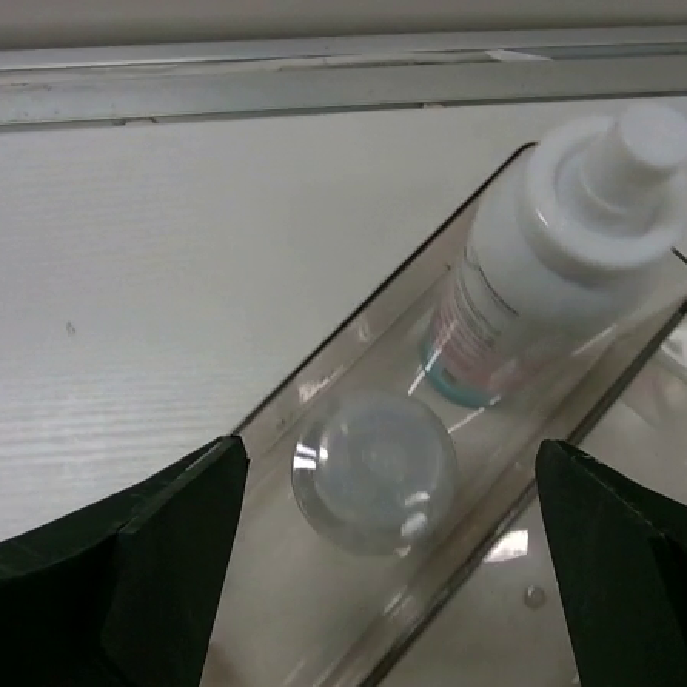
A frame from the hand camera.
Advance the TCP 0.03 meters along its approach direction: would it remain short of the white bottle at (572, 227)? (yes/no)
no
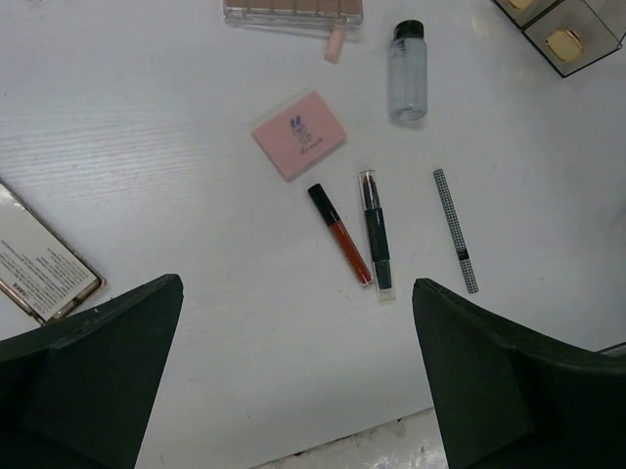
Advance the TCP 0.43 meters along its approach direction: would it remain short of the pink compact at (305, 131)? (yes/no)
no
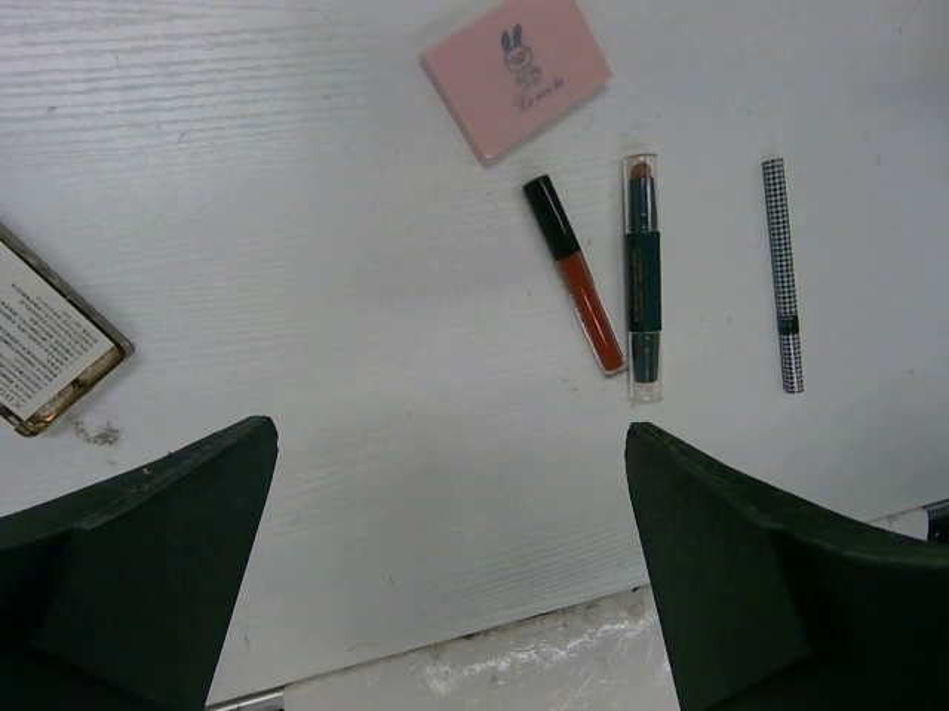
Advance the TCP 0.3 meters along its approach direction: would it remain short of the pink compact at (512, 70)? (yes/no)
no
